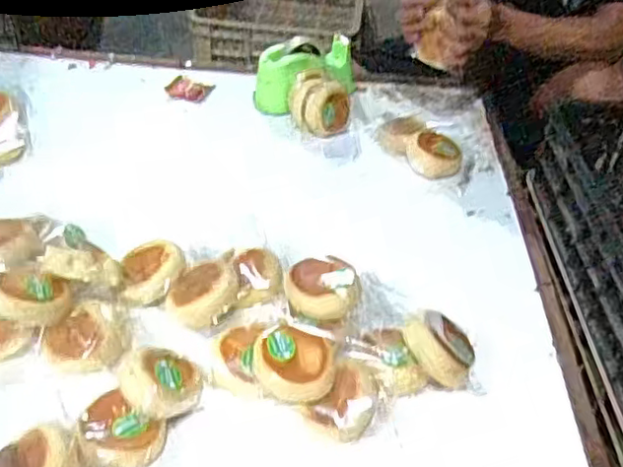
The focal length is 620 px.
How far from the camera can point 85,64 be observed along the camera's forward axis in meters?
1.332

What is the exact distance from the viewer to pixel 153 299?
0.786 metres

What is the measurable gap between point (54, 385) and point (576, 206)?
2.444ft

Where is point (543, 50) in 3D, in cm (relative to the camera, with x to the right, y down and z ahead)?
(44.3, -34.9, 119.3)

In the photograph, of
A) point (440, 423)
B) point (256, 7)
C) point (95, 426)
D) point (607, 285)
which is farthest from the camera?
point (256, 7)

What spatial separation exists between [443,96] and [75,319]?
35.07 inches

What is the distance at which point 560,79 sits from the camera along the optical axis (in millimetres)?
1153

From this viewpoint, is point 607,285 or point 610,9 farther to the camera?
point 610,9

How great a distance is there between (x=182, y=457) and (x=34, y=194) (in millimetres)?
551

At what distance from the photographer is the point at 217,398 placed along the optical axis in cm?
69.9

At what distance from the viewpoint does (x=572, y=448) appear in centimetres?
67.1

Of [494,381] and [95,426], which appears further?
[494,381]

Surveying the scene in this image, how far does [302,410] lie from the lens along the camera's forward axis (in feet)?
2.186

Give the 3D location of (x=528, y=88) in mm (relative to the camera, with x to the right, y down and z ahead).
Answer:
(418, -280, 1202)

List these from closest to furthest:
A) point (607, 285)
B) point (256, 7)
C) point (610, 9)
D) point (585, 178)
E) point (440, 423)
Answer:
1. point (440, 423)
2. point (607, 285)
3. point (585, 178)
4. point (610, 9)
5. point (256, 7)

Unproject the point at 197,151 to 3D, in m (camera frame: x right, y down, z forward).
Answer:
(-0.209, -0.151, 1.135)

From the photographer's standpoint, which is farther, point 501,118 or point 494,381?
point 501,118

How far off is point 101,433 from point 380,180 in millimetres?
628

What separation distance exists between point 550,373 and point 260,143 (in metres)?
0.645

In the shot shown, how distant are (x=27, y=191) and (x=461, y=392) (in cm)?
73.0

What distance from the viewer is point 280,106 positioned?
1.197 metres

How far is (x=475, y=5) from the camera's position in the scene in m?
1.075

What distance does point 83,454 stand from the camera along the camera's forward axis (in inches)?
24.27
